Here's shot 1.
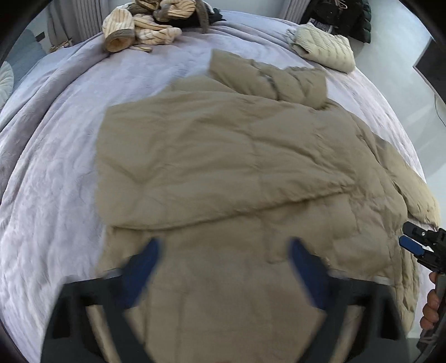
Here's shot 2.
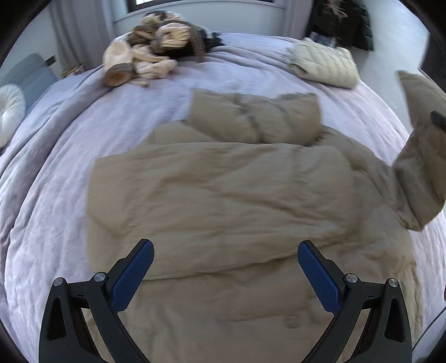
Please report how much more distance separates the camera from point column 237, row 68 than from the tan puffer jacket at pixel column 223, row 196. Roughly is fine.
26 cm, approximately.
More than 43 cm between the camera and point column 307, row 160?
No
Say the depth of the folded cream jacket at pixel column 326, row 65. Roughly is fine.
Around 39 cm.
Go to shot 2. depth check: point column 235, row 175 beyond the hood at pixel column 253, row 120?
No
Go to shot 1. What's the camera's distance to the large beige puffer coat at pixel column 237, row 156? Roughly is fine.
Close to 19 cm.
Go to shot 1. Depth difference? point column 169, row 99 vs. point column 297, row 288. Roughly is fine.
Depth difference is 4 cm.
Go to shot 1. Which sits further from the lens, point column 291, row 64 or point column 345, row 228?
It would be point column 291, row 64.
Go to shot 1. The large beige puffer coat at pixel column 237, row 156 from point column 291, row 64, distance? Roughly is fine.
It comes to 43 cm.
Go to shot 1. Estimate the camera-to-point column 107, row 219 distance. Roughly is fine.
Maybe 15 cm.
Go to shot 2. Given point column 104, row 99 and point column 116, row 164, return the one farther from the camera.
Point column 104, row 99 is further away.
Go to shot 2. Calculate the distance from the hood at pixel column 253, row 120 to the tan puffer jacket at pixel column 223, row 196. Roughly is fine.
Approximately 13 cm.
